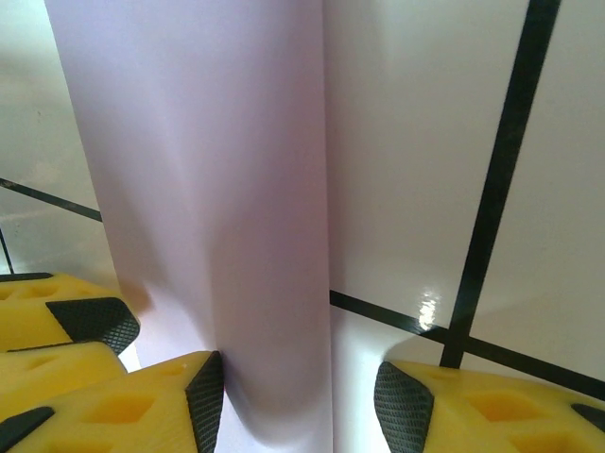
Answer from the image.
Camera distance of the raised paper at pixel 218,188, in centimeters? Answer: 7.8
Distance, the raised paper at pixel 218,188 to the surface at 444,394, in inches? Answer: 2.3
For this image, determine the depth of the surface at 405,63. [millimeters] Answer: 54
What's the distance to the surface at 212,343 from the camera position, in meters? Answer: 0.104
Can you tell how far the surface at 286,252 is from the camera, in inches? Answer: 3.0
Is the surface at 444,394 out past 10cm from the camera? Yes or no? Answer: no
